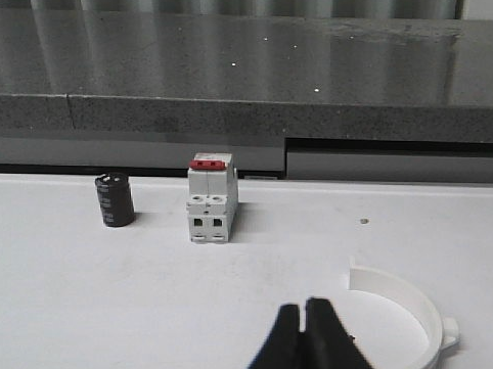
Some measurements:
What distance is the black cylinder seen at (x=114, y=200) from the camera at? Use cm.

The depth is 47.6cm.

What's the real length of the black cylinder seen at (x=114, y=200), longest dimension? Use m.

I'd guess 0.053m.

